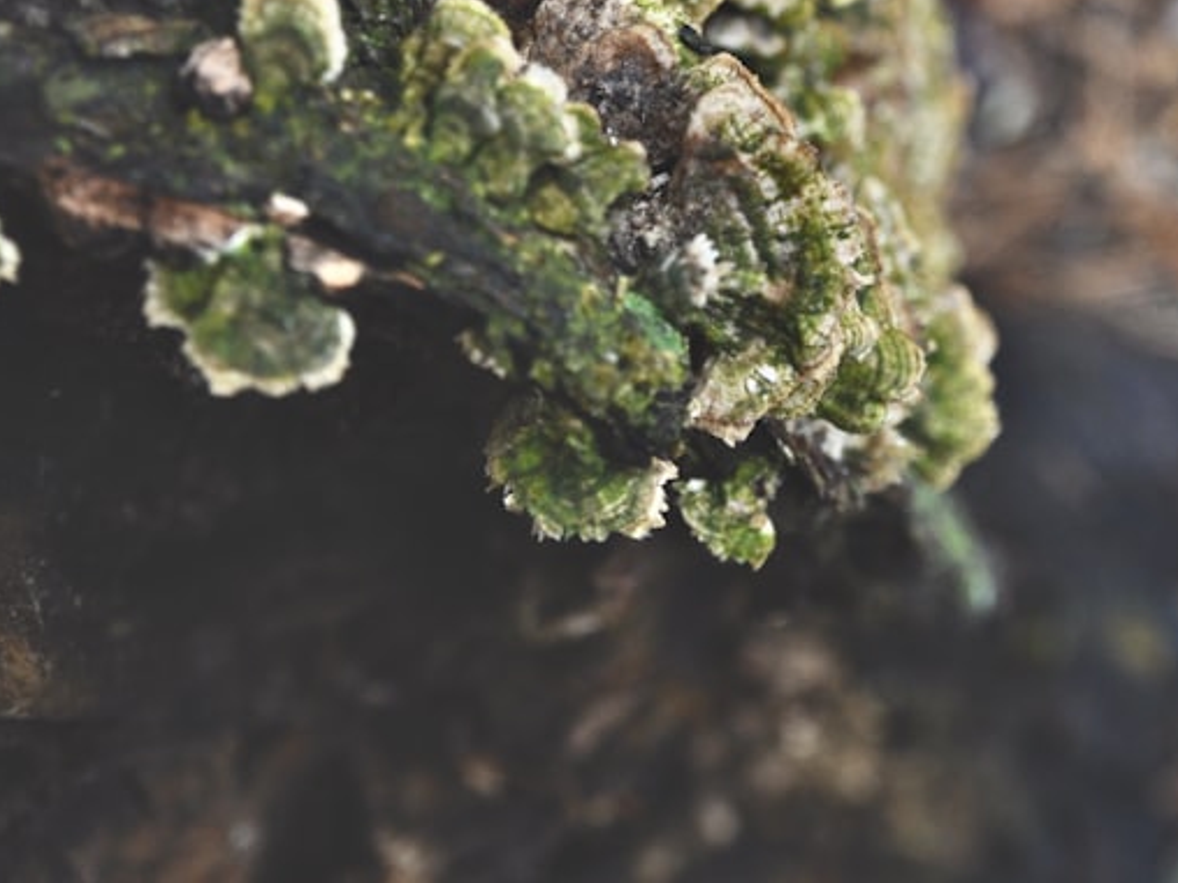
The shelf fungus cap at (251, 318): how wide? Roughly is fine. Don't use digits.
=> twenty-five millimetres
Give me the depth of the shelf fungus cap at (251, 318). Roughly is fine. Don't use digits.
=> three hundred eighty-six millimetres
